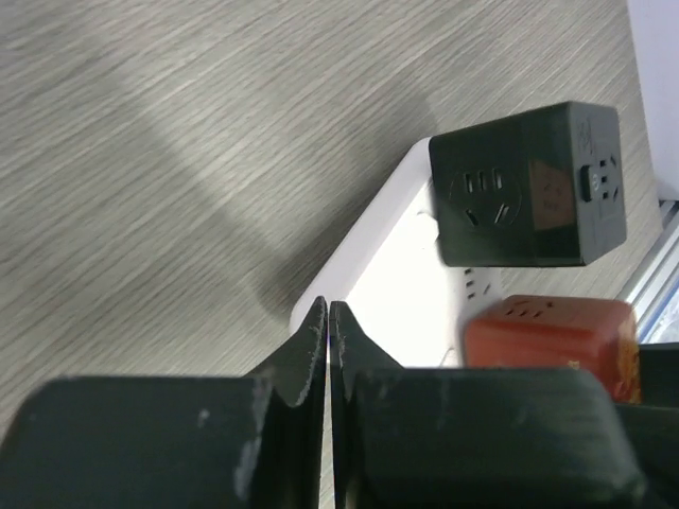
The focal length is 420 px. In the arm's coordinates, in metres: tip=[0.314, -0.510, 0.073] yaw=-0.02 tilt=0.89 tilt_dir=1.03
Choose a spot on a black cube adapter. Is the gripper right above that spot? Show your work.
Black cube adapter: pixel (528, 182)
Where the gripper would land: (270, 282)
Gap right in the image ≈ 0.067 m
Gap up in the image ≈ 0.044 m
Image right, in the arm's axes = (cos(yaw), sin(yaw)) = (cos(-0.02), sin(-0.02)) = (1.000, -0.020)
Image up, in the arm's axes = (-sin(yaw), cos(yaw)) = (0.020, 1.000)
Move = gap right · image right + gap up · image up = 0.067 · (1.000, -0.020) + 0.044 · (0.020, 1.000) = (0.068, 0.043) m
Target = tip + move = (0.314, -0.510) + (0.068, 0.043) = (0.382, -0.467) m
Distance to move = √(0.068² + 0.043²) = 0.080 m
Lined up (within 0.02 m)? 0.080 ≥ 0.02, so no
